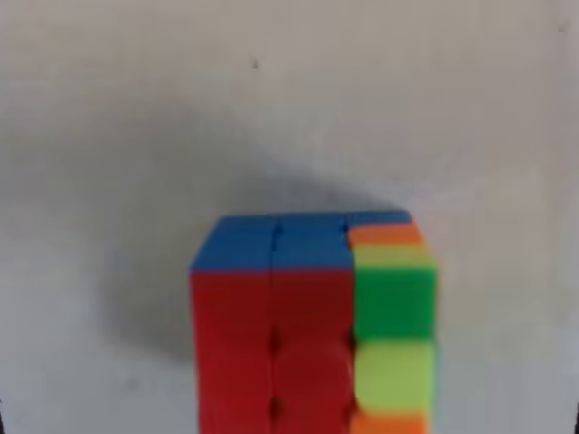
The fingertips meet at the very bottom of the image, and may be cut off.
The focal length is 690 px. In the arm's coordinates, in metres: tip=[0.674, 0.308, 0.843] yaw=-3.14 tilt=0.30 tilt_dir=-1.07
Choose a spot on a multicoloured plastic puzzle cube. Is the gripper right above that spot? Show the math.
Multicoloured plastic puzzle cube: at (315, 304)
Going straight down, the gripper lands at: (307, 373)
Error right in the image: about 0.003 m
Error up in the image: about 0.016 m
Image right, in the arm's axes = (cos(yaw), sin(yaw)) = (cos(-3.14), sin(-3.14)) = (-1.000, -0.002)
Image up, in the arm's axes = (-sin(yaw), cos(yaw)) = (0.002, -1.000)
Move = error right * image right + error up * image up = 0.003 * (-1.000, -0.002) + 0.016 * (0.002, -1.000) = (-0.003, -0.016) m
Target = tip + move = (0.674, 0.308) + (-0.003, -0.016) = (0.671, 0.292) m
Distance to move = sqrt((-0.003)^2 + (-0.016)^2) = 0.016 m
Lined up (within 0.02 m)? 0.016 < 0.02, so yes
